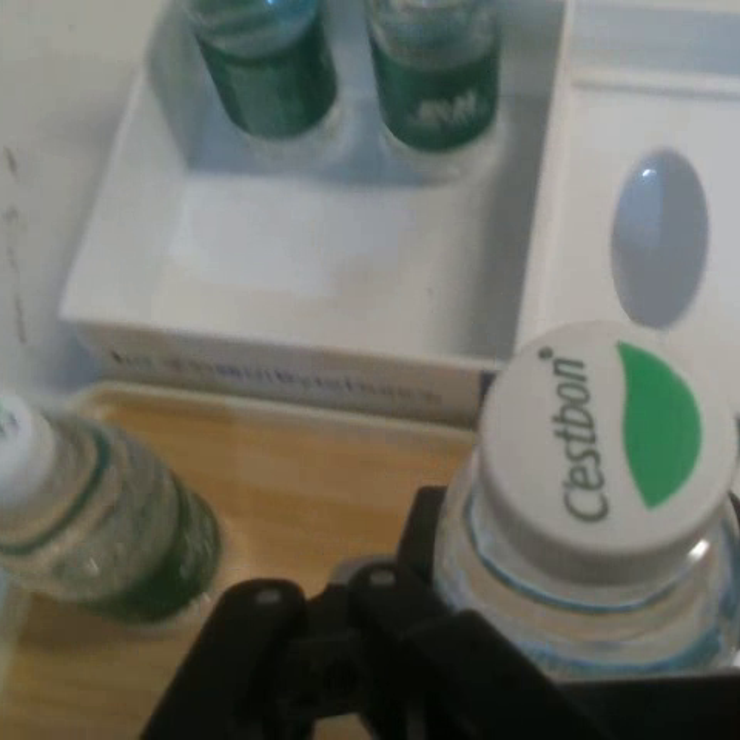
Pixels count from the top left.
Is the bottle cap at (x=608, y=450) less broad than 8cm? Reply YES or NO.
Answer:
YES
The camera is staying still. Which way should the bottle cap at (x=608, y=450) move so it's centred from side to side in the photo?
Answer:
left
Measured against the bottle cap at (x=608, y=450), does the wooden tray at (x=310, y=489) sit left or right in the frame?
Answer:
left
